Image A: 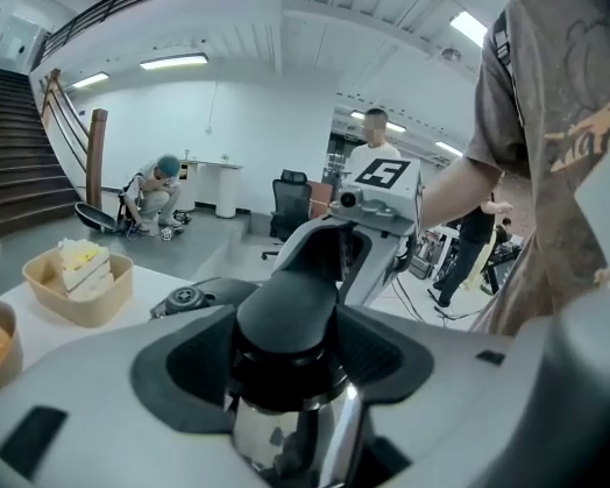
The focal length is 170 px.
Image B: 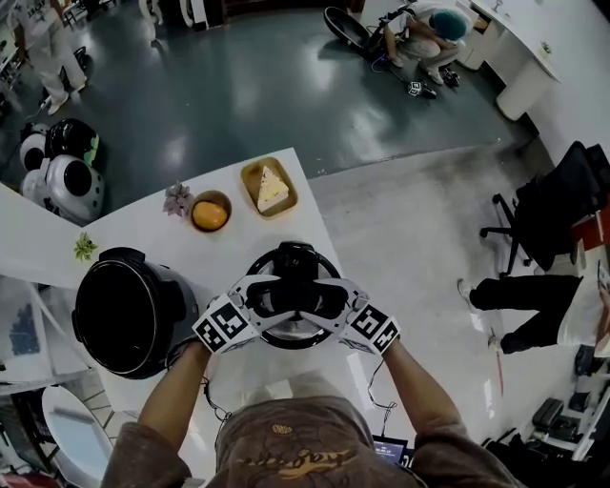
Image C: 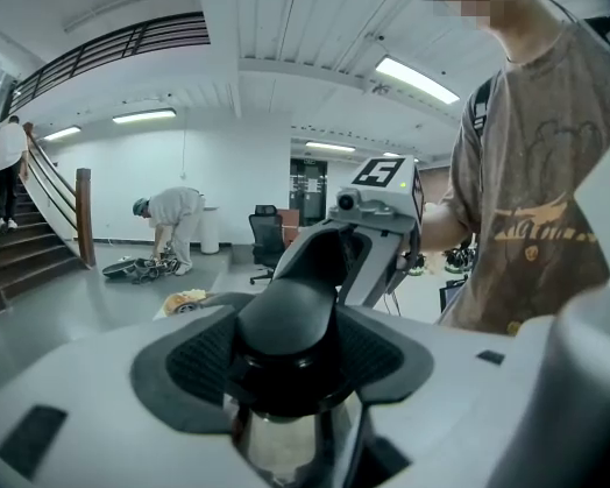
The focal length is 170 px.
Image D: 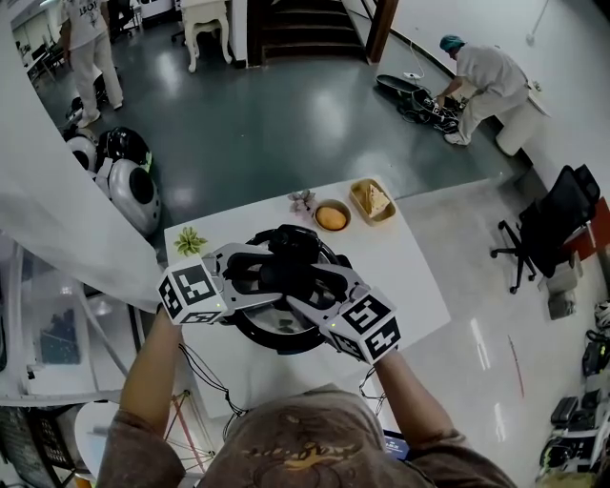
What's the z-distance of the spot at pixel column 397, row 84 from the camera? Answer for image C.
~5.8 feet
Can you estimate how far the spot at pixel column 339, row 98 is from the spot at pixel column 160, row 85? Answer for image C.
~9.0 feet
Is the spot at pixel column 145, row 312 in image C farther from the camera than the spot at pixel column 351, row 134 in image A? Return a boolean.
False
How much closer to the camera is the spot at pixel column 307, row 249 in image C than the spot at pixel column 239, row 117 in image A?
6.6 feet
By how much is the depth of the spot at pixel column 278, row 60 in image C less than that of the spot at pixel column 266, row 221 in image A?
4.4 feet
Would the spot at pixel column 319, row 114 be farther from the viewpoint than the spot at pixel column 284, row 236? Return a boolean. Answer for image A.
True
